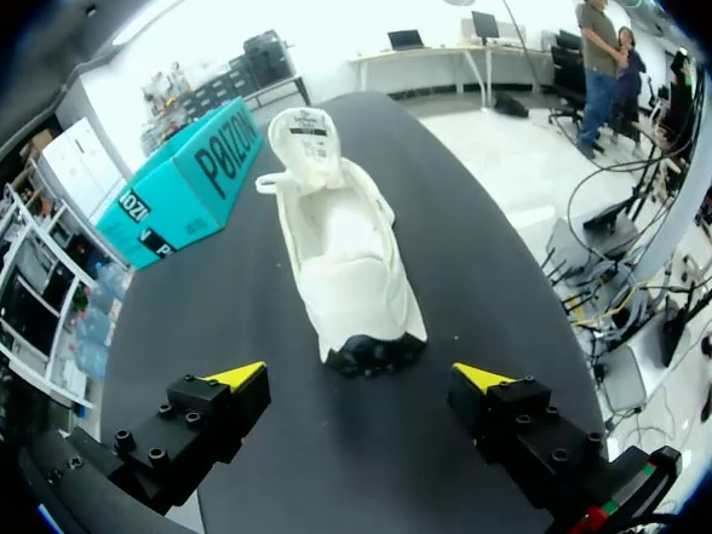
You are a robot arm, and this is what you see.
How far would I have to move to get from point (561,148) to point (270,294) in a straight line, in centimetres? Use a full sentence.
The distance of point (561,148) from point (270,294) is about 249.3 centimetres.
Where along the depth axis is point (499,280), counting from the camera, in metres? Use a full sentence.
Point (499,280) has a depth from the camera of 0.221 metres.
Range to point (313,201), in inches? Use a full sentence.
The distance between the lens and point (313,201) is 8.5 inches.
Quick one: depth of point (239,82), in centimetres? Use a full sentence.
The range from the camera to point (239,82) is 192.4 centimetres.
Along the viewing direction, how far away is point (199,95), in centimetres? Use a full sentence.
The distance between the lens and point (199,95) is 189.2 centimetres.
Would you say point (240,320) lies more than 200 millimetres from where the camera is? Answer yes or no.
yes
